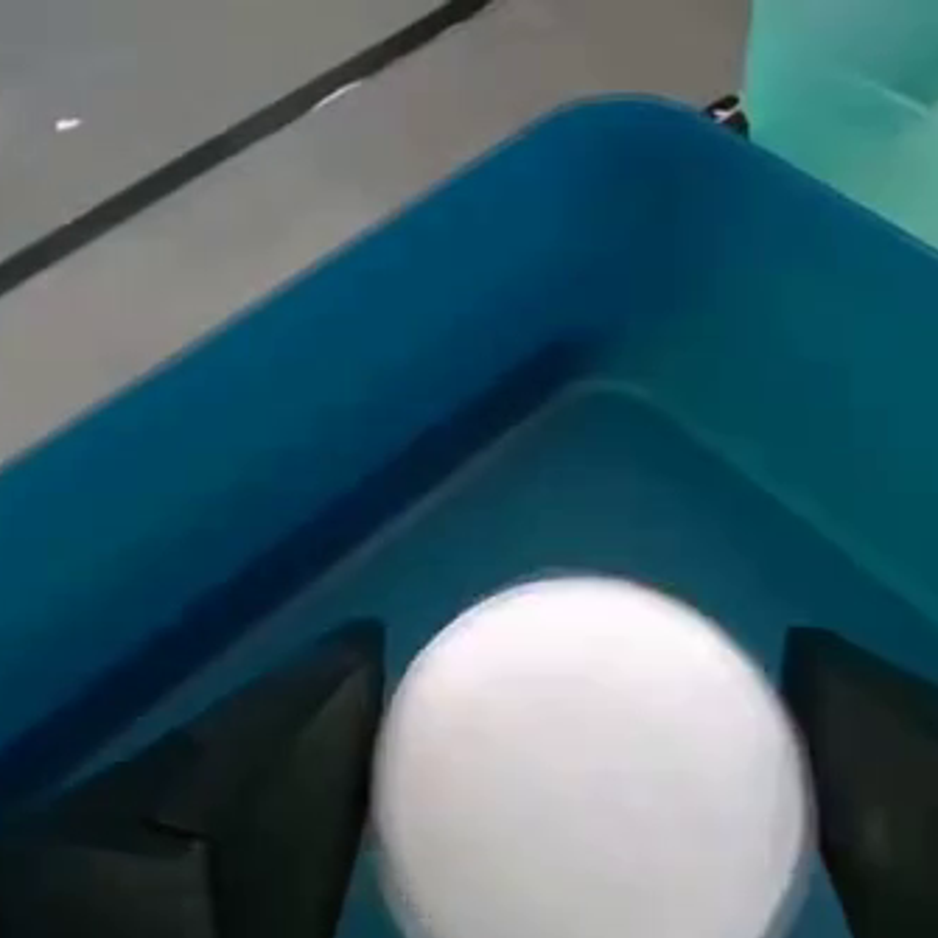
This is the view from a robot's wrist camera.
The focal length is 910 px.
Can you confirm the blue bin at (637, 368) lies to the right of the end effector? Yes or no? yes
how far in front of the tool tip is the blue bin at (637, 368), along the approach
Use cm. Around 11.1cm to go.
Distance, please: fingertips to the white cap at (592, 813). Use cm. The fingertips are 2.2cm from the white cap at (592, 813).
